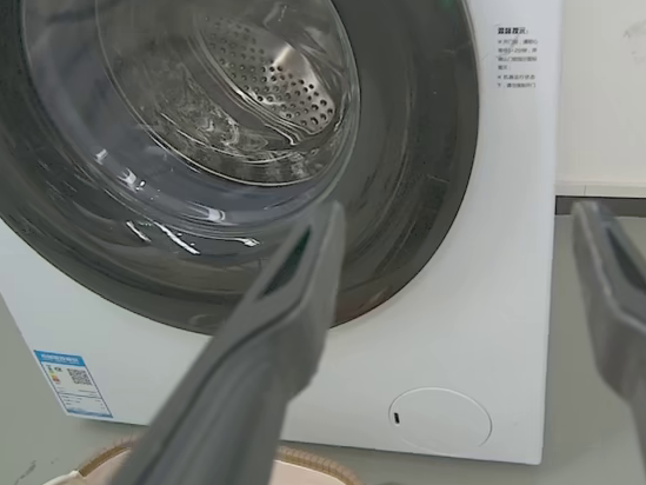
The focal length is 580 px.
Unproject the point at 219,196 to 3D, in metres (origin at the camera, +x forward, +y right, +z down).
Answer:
(0.621, -0.103, -0.049)

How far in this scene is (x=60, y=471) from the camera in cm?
82.4

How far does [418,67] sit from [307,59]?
0.141 m

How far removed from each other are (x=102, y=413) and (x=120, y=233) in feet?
1.062

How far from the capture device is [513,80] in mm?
411

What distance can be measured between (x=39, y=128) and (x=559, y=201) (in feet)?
2.800

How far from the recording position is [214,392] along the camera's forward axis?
0.080 metres

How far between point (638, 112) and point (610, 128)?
2.24 inches

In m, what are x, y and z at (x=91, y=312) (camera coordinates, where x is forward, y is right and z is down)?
(0.713, -0.251, 0.074)

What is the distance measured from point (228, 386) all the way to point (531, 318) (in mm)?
498

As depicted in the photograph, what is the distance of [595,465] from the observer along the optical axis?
26.03 inches

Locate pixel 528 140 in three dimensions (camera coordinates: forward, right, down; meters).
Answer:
(0.433, 0.159, -0.080)

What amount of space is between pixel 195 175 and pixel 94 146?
0.313ft

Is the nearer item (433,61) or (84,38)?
(433,61)

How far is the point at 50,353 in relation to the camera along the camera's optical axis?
2.563 feet

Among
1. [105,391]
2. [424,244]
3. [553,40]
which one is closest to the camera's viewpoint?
[553,40]

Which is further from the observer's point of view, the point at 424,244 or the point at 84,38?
the point at 84,38

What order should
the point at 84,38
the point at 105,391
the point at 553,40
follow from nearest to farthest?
the point at 553,40
the point at 84,38
the point at 105,391

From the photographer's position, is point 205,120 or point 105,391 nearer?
point 205,120

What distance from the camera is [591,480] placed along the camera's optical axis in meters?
0.646

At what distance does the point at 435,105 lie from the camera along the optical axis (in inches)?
16.06

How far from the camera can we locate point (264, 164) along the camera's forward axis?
589 millimetres

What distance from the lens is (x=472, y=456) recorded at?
66.9 cm
